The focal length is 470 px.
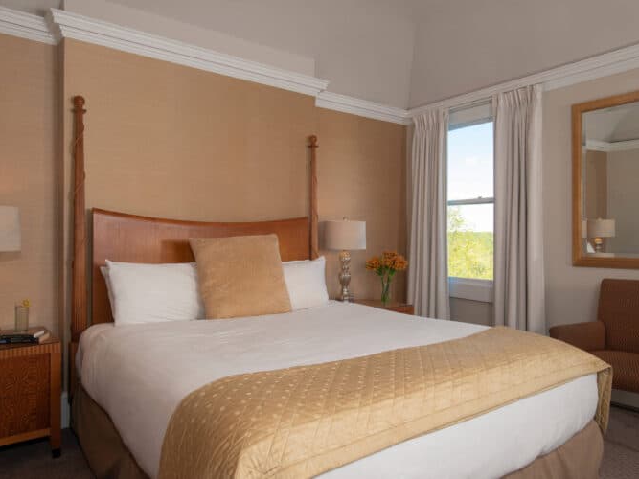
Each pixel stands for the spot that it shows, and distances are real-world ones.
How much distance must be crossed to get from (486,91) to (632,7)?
48.0 inches

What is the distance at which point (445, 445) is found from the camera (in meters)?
1.49

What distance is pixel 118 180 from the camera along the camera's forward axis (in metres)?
3.21

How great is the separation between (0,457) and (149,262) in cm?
136

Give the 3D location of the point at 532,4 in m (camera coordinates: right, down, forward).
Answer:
(1.74, -1.93, 3.83)

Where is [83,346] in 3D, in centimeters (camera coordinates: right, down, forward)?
(-131, 59, 262)

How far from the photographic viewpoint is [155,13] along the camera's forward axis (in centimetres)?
337

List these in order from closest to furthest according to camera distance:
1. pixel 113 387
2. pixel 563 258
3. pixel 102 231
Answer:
pixel 113 387 < pixel 102 231 < pixel 563 258

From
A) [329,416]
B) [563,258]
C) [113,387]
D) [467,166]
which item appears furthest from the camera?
[467,166]

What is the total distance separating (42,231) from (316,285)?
6.14ft

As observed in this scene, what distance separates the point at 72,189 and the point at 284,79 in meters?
1.88

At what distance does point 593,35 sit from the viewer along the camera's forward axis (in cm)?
354

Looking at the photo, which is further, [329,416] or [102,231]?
[102,231]

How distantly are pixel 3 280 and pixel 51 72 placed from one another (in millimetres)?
1384

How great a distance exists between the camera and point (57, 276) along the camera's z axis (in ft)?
10.3

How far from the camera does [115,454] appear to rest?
79.6 inches

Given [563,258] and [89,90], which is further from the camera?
[563,258]

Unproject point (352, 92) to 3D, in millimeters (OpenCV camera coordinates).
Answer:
(321, -1446, 4618)

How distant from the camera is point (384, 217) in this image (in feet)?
16.3

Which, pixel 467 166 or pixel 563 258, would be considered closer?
pixel 563 258

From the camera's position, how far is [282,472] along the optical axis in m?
1.17

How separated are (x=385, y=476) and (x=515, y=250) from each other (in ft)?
9.94

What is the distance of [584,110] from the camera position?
364cm
